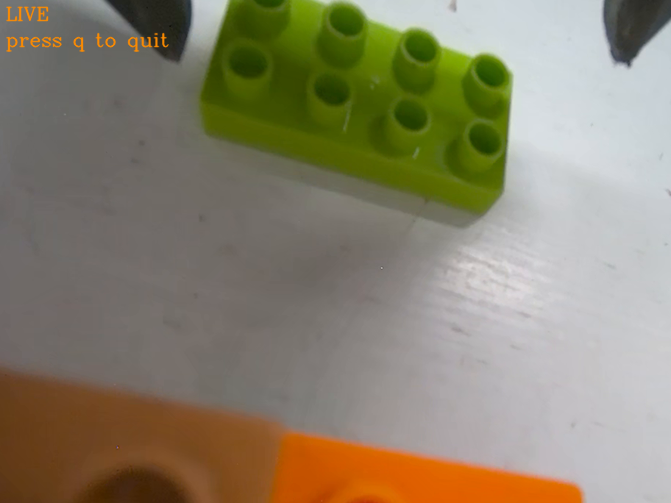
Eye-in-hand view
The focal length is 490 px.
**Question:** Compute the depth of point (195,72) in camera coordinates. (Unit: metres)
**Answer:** 0.117 metres.

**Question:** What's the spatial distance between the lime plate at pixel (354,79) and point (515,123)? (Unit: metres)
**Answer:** 0.045 metres.

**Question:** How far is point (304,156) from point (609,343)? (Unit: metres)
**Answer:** 0.079 metres.

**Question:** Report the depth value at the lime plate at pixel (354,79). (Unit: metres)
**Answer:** 0.106 metres.

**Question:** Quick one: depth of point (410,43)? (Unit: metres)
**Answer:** 0.108 metres.

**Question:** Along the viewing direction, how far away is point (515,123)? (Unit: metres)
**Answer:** 0.125 metres.

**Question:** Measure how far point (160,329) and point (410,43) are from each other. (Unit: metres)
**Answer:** 0.073 metres.

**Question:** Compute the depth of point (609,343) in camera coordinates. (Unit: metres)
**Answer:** 0.106 metres.

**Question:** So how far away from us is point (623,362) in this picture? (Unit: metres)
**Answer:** 0.105 metres.

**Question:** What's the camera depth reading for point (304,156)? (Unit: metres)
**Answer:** 0.110 metres.

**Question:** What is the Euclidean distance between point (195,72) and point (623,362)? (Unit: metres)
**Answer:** 0.113 metres.

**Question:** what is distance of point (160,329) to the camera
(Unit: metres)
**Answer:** 0.096 metres.

